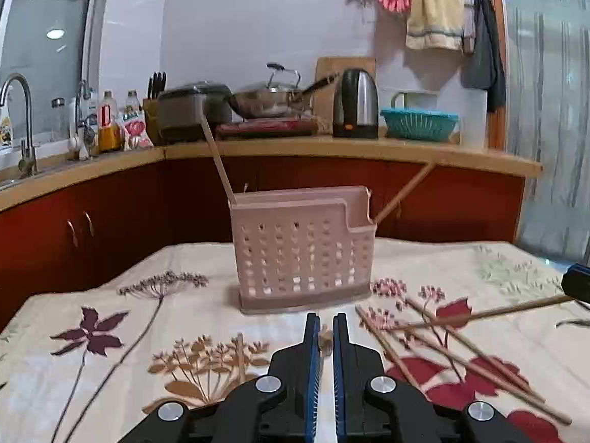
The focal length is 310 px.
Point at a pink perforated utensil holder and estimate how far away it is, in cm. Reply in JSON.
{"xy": [302, 245], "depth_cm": 37.7}
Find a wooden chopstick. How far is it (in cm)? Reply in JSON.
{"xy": [466, 341], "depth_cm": 34.0}
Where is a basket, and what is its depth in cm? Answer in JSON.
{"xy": [406, 123], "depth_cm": 98.5}
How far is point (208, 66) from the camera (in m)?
1.33
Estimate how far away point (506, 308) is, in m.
0.40
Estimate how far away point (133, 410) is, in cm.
22.8
